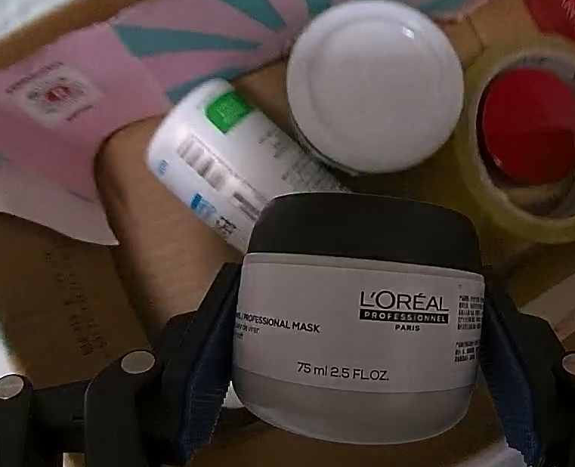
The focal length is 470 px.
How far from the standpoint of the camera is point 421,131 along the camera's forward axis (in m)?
0.163

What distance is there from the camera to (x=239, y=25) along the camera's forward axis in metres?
0.175

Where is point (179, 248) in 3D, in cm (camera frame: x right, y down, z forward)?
(-5.1, 0.8, 21.6)

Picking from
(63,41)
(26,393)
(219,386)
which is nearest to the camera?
(26,393)

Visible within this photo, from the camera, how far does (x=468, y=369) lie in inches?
3.74

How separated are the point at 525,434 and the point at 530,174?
137mm

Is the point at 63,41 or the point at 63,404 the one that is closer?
the point at 63,404

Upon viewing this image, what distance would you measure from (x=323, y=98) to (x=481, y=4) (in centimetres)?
12.0

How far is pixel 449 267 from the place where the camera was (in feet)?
0.299

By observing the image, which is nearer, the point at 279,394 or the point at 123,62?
the point at 279,394

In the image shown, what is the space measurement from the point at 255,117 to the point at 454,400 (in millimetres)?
130

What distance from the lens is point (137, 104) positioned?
200 millimetres

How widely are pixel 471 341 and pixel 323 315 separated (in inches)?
1.34

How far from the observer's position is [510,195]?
0.185 metres

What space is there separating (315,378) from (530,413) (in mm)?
42

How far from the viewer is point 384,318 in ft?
0.289

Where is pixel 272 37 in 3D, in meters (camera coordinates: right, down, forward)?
(-0.008, -0.085, 0.190)

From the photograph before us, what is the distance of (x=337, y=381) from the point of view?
0.291 ft

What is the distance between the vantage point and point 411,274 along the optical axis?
0.291 ft

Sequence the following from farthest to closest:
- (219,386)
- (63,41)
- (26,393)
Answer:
1. (63,41)
2. (219,386)
3. (26,393)

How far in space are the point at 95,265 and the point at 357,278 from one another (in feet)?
0.486

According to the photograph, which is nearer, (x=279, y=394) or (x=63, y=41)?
(x=279, y=394)

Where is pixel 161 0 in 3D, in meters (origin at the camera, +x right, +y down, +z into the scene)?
(-0.047, -0.080, 0.145)
